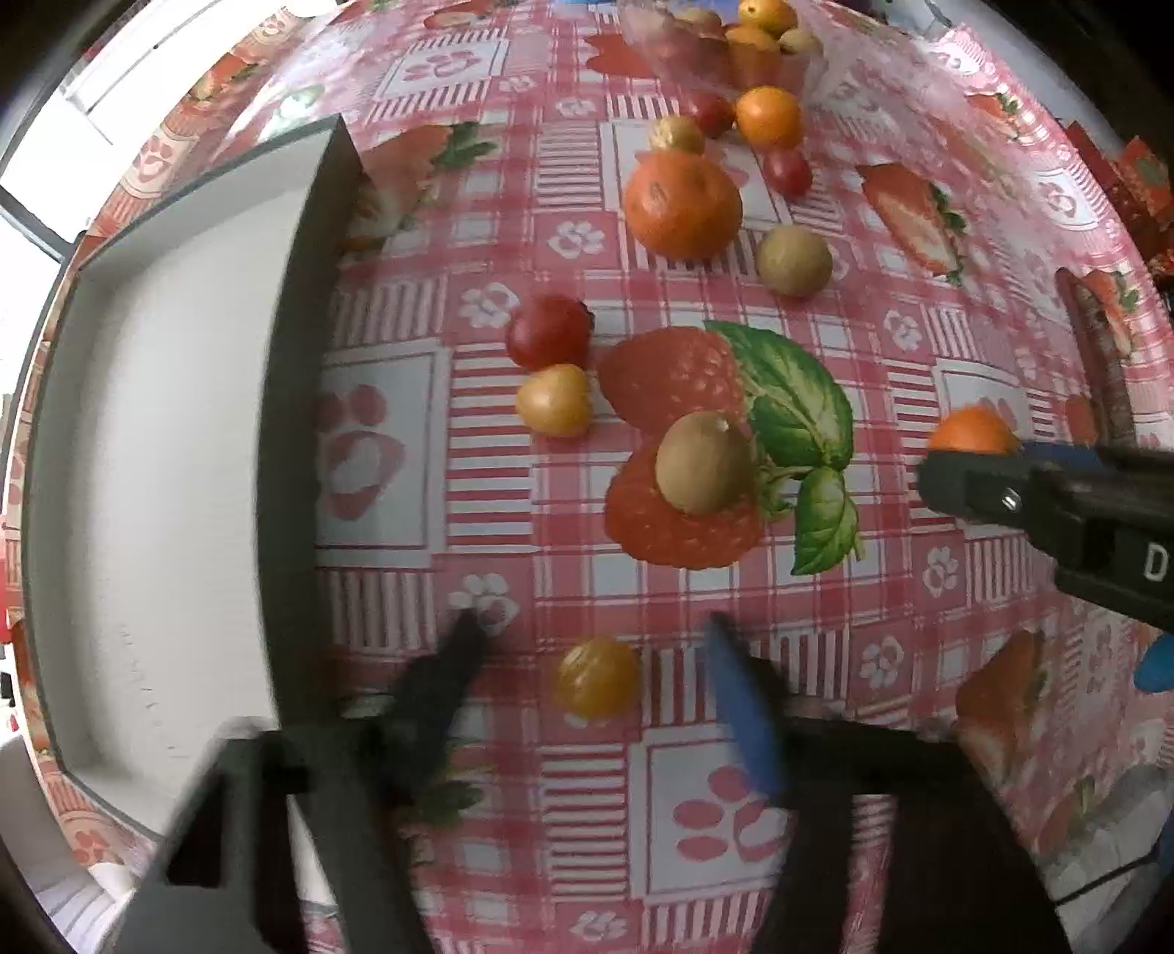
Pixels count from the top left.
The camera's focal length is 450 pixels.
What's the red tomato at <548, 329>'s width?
About 25 millimeters

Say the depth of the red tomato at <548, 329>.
About 121 millimeters

